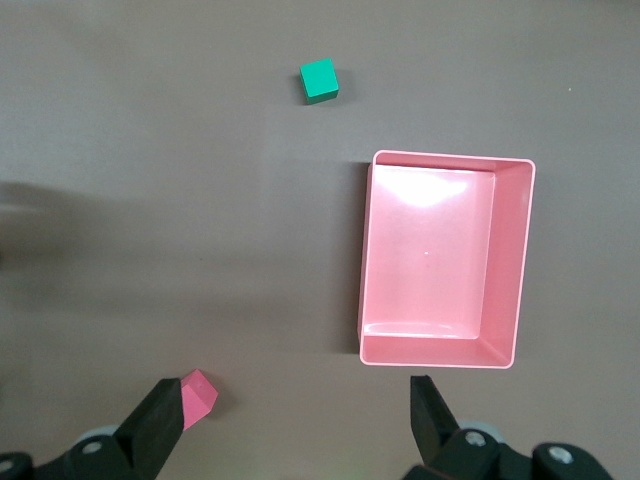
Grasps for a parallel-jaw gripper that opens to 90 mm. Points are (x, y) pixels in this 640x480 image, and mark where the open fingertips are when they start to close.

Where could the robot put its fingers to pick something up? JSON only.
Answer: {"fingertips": [[297, 89], [340, 78]]}

